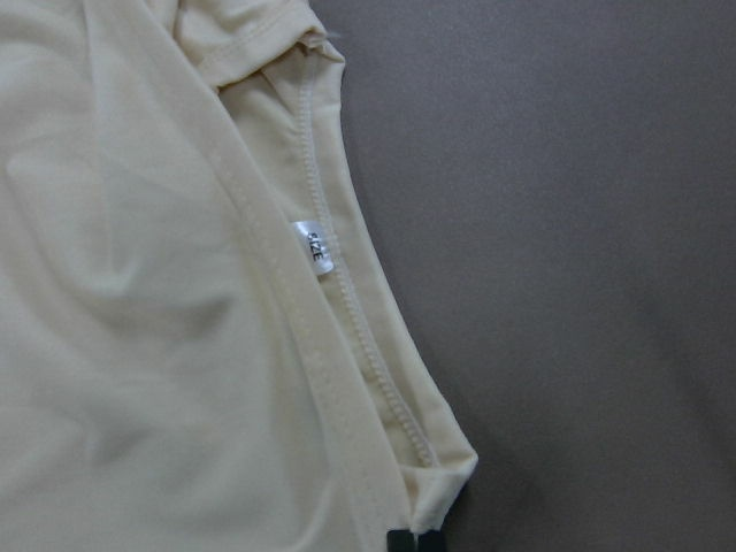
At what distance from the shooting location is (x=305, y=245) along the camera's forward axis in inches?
7.37

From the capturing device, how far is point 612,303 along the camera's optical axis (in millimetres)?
177

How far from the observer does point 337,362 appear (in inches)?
6.78

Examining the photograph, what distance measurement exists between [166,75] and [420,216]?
107mm

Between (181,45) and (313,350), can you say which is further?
(181,45)

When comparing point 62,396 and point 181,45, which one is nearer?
point 62,396

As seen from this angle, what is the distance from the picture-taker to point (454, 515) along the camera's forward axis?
164 millimetres

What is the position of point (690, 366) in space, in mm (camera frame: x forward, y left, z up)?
(169, -102, -29)

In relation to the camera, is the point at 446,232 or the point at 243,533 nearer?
the point at 243,533

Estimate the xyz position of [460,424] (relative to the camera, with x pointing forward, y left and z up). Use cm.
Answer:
(17.1, -2.9, -4.9)

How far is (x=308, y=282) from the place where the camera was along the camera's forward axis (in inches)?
7.05

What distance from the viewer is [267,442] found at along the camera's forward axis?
17.0 cm

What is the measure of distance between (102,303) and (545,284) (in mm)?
152

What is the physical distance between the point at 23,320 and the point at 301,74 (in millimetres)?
136

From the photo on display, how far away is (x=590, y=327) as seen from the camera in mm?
175

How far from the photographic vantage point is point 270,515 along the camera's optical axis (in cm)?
16.4

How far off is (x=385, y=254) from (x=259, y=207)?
0.156 feet

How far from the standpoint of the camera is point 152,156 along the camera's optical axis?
0.190 metres

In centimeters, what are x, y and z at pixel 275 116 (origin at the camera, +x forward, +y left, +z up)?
(20.5, 3.6, 6.1)

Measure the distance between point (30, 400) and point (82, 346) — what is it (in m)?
0.024

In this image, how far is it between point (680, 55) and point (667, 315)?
0.099 metres
